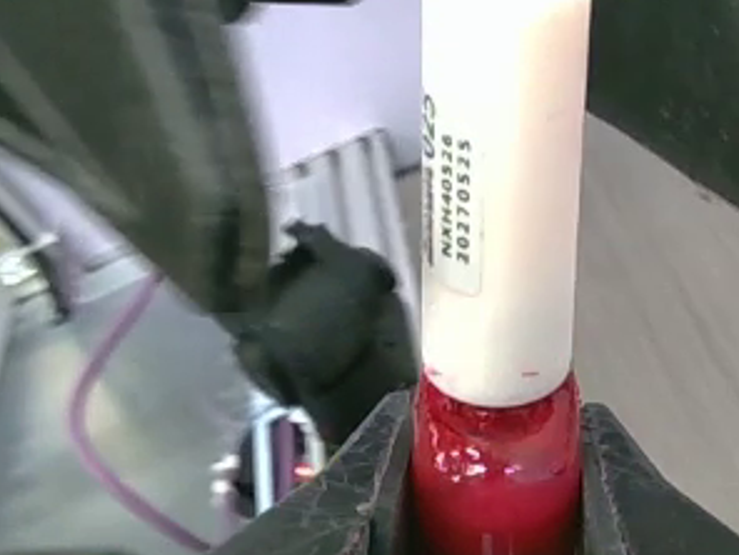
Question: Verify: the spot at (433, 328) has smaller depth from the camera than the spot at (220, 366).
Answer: Yes.

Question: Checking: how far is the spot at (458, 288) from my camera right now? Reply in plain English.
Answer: From the viewpoint of this photo, the spot at (458, 288) is 9.7 cm away.

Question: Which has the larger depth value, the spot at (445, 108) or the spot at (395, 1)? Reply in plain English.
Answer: Depth comparison of the spot at (445, 108) and the spot at (395, 1): the farther is the spot at (395, 1).

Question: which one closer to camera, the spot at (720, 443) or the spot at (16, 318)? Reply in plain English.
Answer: From the camera's viewpoint, the closer of the spot at (720, 443) and the spot at (16, 318) is the spot at (720, 443).

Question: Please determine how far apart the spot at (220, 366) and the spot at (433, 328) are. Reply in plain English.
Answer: The 3D distance between the spot at (220, 366) and the spot at (433, 328) comes to 63.2 cm.

